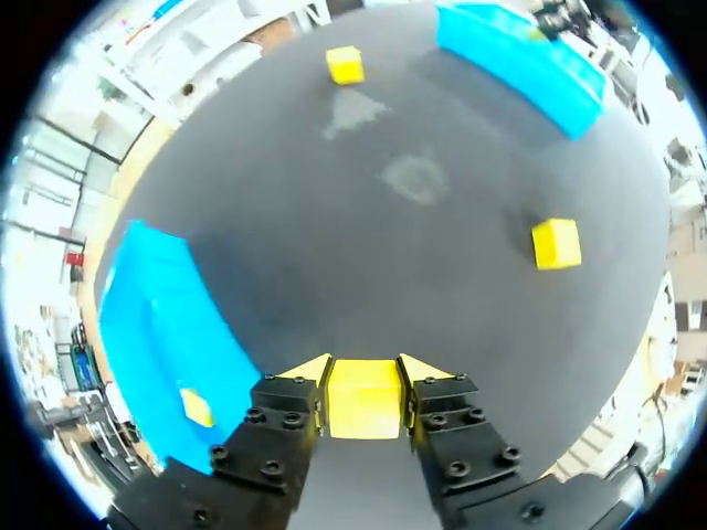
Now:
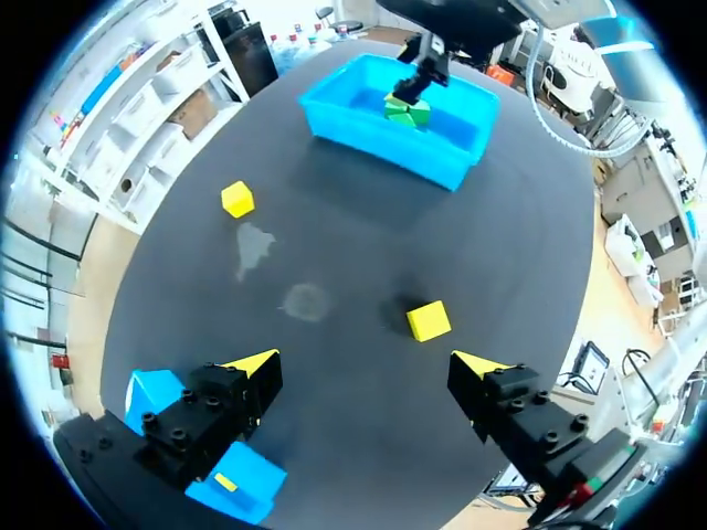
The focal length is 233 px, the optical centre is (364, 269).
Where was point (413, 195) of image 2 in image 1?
[538, 124]
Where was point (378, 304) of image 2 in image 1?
[502, 207]
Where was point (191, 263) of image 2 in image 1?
[262, 120]
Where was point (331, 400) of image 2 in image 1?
[415, 318]
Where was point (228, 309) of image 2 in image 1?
[298, 169]
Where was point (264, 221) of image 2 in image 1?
[373, 92]
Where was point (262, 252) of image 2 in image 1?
[367, 117]
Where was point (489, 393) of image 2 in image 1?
on the gripper
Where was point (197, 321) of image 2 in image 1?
[246, 181]
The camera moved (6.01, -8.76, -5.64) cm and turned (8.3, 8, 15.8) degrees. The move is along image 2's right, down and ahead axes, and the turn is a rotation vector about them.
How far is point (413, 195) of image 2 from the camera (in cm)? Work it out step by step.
Match in image 1: (538, 124)
Lens distortion: too large to triangulate
Depth by eye ~ 26.7 cm
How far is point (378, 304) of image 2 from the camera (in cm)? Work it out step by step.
Match in image 1: (502, 207)
Lens distortion: too large to triangulate
Depth by eye ~ 23.8 cm
